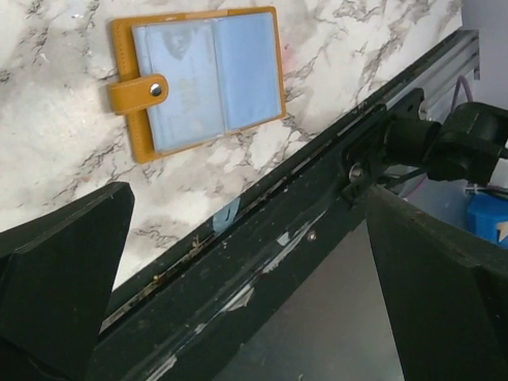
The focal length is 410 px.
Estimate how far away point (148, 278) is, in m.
0.332
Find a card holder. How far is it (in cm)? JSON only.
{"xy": [200, 73], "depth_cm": 31.5}
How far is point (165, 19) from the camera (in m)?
0.294
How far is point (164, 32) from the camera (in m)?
0.290
